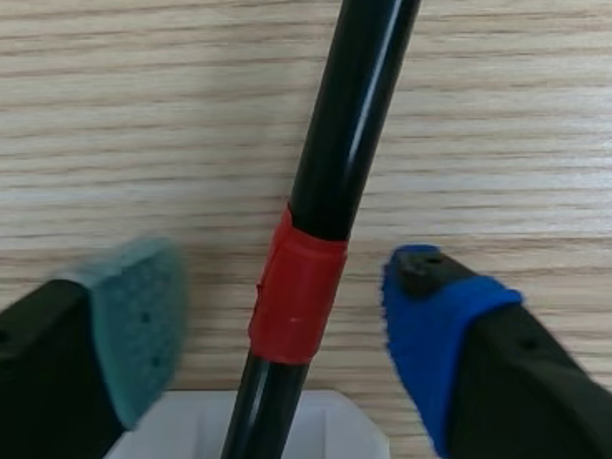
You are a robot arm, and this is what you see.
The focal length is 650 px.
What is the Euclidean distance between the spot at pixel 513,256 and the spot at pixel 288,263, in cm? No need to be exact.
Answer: 7 cm
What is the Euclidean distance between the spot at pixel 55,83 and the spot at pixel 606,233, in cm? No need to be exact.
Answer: 12 cm
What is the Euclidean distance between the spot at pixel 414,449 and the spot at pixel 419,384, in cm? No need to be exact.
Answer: 9 cm
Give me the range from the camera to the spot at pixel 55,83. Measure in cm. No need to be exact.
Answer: 13 cm
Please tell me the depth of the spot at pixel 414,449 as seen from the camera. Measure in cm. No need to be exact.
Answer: 17 cm
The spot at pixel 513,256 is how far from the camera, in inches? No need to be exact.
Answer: 6 in
